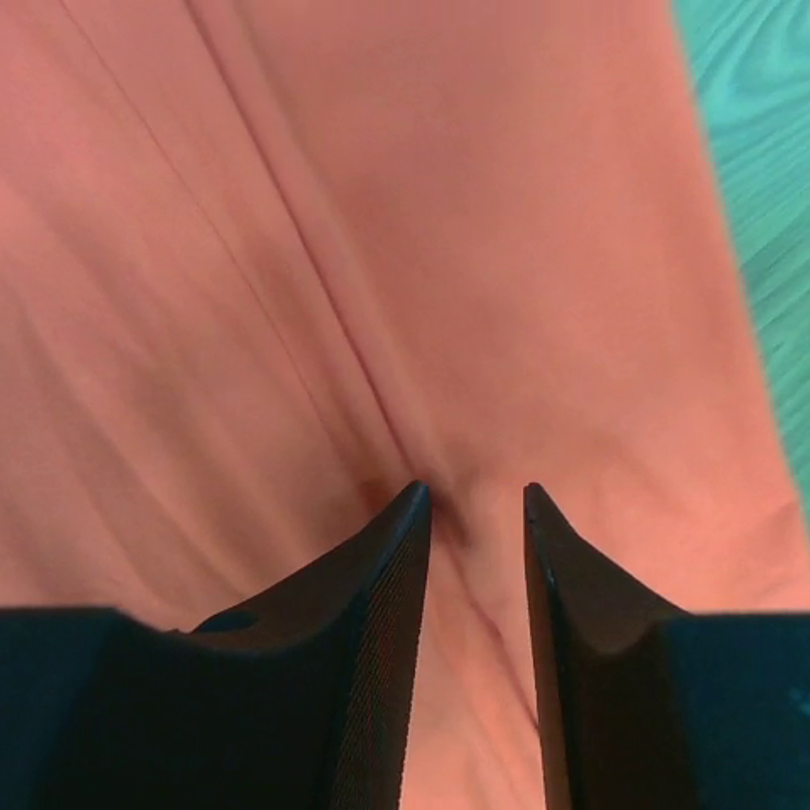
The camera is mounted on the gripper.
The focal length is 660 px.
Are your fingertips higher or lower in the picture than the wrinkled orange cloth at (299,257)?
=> In the picture, the fingertips appear lower than the wrinkled orange cloth at (299,257).
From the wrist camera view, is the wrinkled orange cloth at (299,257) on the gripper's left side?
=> yes
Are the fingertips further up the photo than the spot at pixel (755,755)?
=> Yes.
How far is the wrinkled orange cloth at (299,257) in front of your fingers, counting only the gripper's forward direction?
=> The wrinkled orange cloth at (299,257): 0.032 meters.
